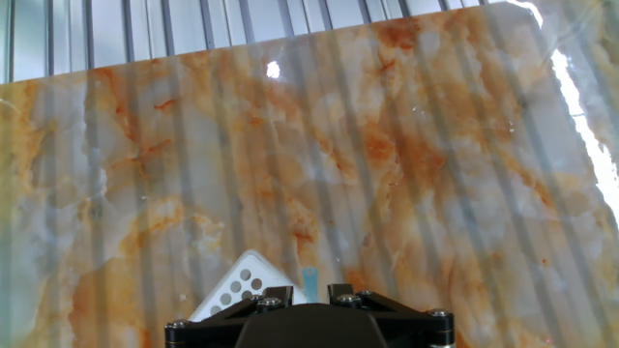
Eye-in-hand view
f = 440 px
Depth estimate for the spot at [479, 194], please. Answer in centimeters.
about 38.4 cm
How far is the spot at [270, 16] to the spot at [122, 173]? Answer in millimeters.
about 210 mm
